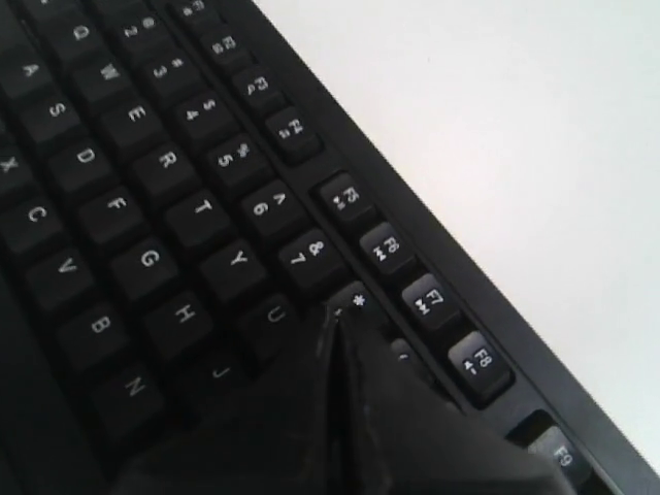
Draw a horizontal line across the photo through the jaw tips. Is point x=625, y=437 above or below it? below
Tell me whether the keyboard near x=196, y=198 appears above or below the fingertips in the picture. above
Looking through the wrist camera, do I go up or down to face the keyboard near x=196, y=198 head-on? up
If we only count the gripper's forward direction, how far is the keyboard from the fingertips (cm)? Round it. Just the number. 4
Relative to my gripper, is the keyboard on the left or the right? left
